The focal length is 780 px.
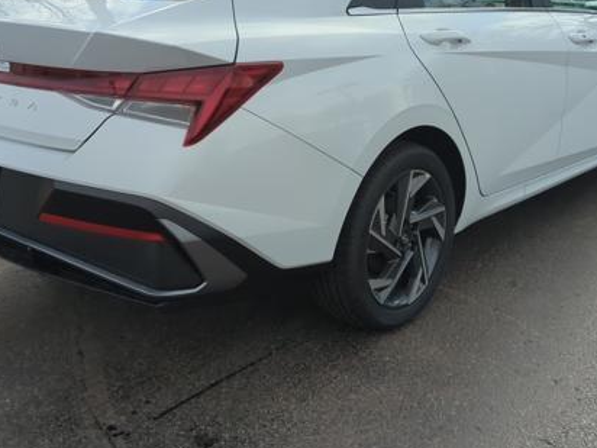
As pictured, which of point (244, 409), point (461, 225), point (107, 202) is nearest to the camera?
point (107, 202)

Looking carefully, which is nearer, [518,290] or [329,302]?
[329,302]

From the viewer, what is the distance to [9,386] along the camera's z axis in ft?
8.86

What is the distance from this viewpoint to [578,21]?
12.8 ft

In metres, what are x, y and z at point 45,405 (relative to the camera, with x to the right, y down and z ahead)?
(-0.84, 0.60, 2.60)

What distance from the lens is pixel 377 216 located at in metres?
2.85

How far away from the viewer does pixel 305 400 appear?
2.65 metres

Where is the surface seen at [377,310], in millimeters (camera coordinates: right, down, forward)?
(295, 324, 2947)

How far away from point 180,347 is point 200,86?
1.19 meters

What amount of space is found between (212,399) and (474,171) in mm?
1433

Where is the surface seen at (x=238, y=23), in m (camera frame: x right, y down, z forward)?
(-0.18, -0.61, 2.35)

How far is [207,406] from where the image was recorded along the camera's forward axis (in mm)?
2605

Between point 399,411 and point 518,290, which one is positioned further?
point 518,290

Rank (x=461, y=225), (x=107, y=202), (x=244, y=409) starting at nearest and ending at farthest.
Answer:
(x=107, y=202) < (x=244, y=409) < (x=461, y=225)

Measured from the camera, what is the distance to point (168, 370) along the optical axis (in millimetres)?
2816

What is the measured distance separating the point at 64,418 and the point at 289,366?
0.80 metres

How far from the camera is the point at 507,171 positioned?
3.49m

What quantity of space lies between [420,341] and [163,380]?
100 cm

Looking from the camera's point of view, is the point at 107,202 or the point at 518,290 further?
the point at 518,290

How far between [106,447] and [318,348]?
2.97 feet

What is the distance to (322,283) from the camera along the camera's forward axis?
9.09ft

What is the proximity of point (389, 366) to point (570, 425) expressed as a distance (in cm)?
64

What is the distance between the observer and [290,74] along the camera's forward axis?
2363 millimetres
